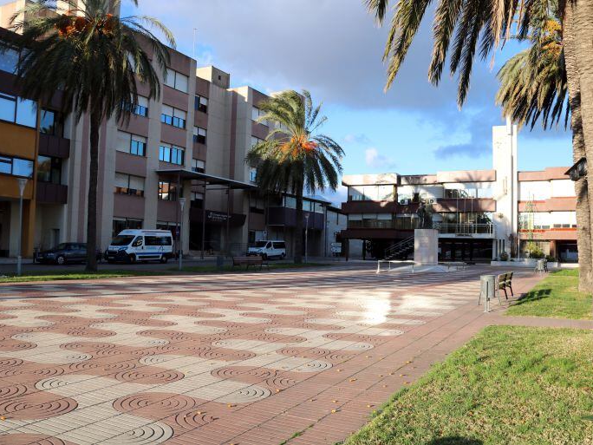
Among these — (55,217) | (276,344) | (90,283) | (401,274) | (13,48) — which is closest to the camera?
(276,344)

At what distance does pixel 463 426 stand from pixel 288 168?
37.0m

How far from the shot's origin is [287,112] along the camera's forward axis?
135 ft

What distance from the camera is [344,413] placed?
5.33 m

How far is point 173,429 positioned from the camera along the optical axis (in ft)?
15.5

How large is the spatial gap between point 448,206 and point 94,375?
2560 inches

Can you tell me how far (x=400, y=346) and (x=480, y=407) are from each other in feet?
12.4

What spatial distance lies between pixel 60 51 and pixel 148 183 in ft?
79.4

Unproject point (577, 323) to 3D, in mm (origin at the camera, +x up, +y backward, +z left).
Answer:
(-2146, -11561, -6002)

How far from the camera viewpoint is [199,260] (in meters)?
46.0

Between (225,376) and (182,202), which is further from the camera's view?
(182,202)

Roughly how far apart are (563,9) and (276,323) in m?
9.02

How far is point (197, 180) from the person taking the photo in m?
54.1

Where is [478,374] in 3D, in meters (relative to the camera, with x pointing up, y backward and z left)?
(-1.88, -6.69, -2.26)

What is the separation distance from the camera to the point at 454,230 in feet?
219

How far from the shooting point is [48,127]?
129 ft

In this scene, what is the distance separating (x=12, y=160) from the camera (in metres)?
35.7

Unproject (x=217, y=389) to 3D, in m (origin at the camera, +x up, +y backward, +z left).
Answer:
(-1.89, -6.11, 0.90)

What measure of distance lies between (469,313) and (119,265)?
2823cm

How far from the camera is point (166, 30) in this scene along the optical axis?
25.9 m

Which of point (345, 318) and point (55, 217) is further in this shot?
point (55, 217)

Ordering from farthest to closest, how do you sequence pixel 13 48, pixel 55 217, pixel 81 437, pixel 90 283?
pixel 55 217 → pixel 13 48 → pixel 90 283 → pixel 81 437
